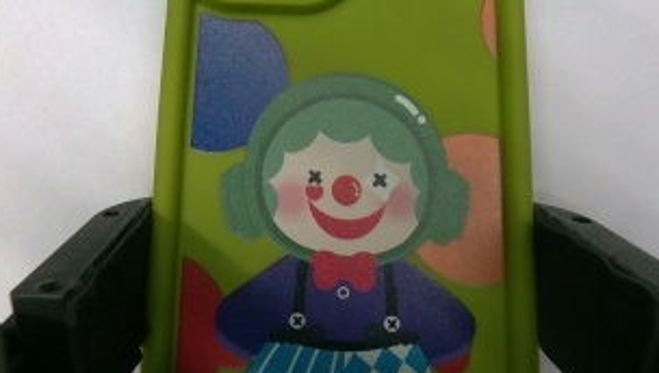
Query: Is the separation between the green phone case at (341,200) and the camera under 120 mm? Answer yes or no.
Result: Yes
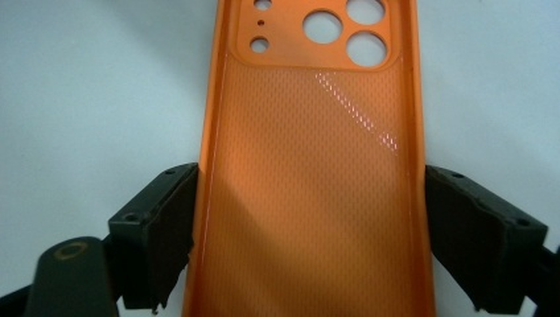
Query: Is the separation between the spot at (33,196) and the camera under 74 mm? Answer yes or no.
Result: No
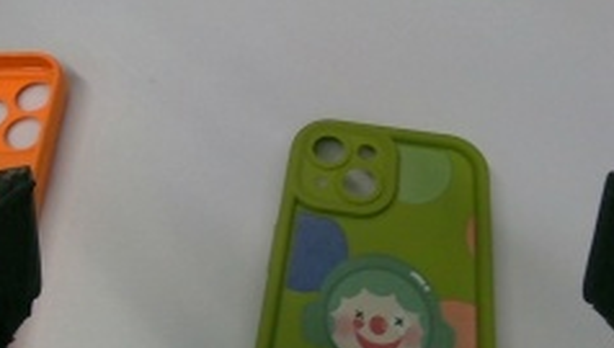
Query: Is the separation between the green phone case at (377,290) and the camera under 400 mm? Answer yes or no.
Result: Yes
